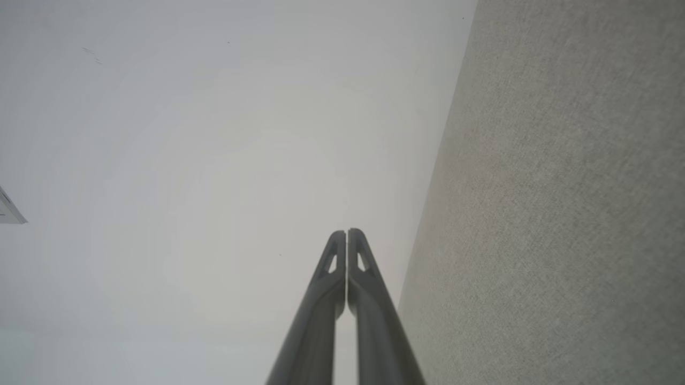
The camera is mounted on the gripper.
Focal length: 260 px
estimated depth of the surface at (552, 227) ... 166 mm
the surface at (521, 166) camera depth ... 197 mm
the surface at (464, 346) or the surface at (529, 46) farther away ... the surface at (464, 346)
lens-to-surface at (454, 327) distance ... 299 mm
dist the surface at (464, 346) to the surface at (529, 46) ... 286 mm
